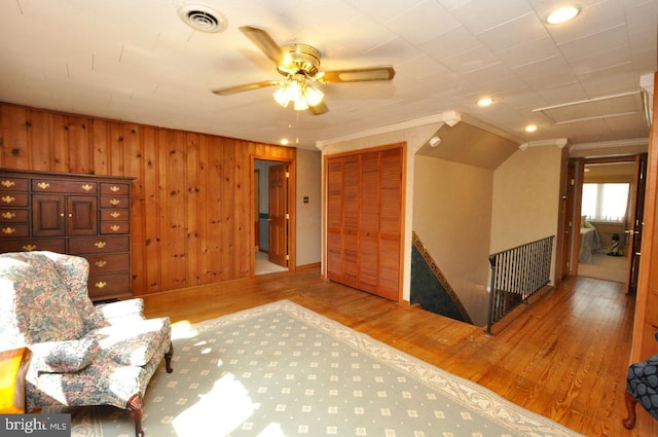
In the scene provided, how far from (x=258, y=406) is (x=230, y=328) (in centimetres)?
131

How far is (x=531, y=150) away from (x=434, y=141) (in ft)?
8.45

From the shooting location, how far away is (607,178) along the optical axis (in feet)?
26.6

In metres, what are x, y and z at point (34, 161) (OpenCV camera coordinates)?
(-3.47, -0.67, 3.41)

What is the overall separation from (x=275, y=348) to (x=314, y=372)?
0.55 m

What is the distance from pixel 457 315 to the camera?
15.3 feet

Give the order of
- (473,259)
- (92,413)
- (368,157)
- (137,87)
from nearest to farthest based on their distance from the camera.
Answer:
(92,413), (137,87), (368,157), (473,259)

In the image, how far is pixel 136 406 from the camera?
165 centimetres

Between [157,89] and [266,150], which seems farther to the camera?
[266,150]

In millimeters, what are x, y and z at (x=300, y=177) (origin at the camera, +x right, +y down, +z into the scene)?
(-565, -822, 5793)

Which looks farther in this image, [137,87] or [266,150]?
[266,150]

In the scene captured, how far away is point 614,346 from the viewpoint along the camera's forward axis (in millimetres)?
2863

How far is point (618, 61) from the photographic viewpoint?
2.09m

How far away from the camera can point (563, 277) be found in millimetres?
5352

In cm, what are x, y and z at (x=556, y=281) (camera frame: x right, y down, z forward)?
(388, 107, 493)

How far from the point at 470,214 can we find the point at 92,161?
5.67m

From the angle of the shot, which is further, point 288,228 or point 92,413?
point 288,228

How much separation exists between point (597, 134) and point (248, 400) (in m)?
5.64

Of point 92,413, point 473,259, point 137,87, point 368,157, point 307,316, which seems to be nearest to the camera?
point 92,413

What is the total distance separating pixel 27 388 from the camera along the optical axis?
1.53m

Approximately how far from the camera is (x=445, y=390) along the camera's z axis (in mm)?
2148

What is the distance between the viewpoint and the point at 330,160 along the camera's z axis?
4.96 m

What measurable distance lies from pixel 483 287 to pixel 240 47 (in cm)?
556
